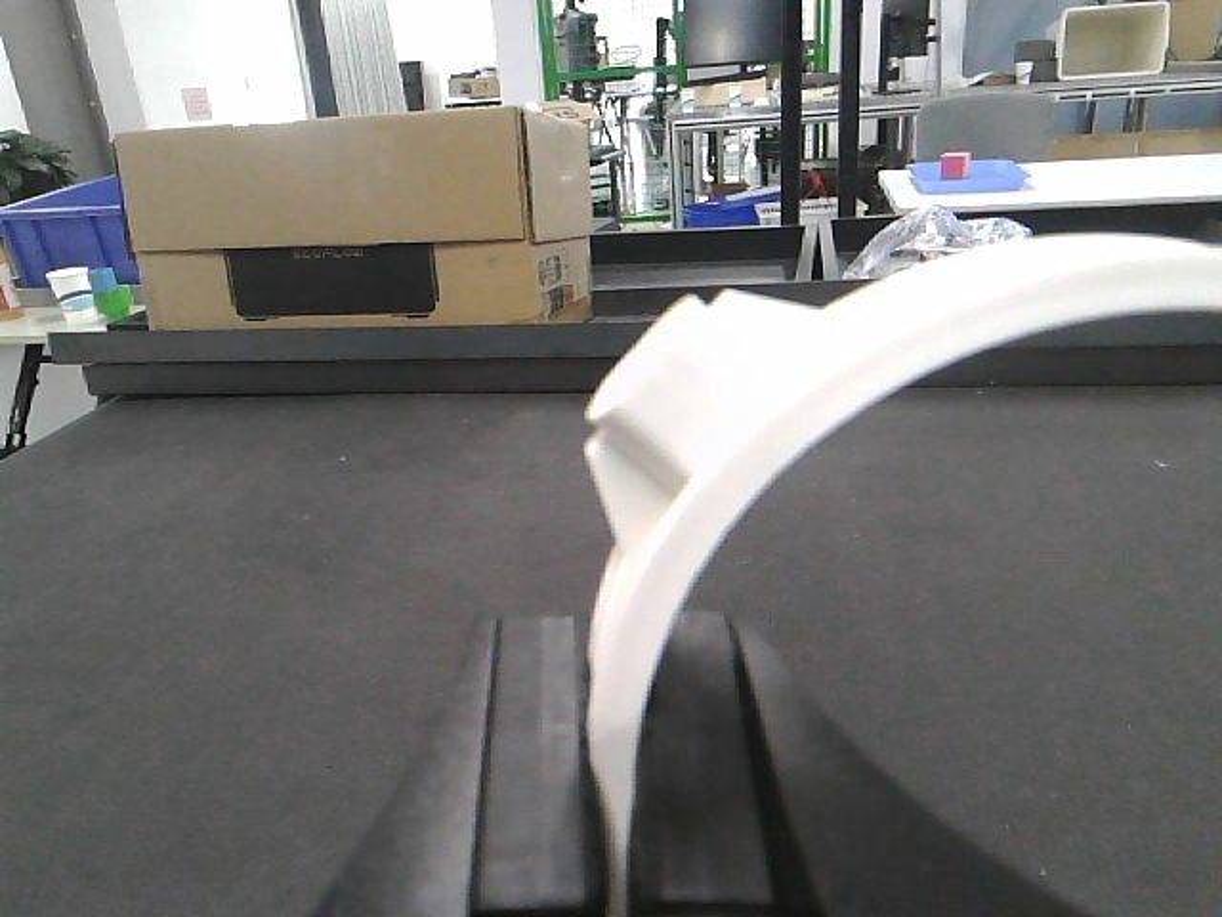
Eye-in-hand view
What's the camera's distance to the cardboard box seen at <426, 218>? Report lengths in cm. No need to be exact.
100 centimetres

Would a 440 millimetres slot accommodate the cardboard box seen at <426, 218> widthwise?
Yes

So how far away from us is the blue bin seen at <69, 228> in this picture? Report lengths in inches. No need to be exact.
68 inches

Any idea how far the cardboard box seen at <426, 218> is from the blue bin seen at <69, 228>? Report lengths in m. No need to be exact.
1.09 metres

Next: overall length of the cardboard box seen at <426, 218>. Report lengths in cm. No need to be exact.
51 centimetres

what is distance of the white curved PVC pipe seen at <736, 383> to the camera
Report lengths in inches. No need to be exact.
3 inches

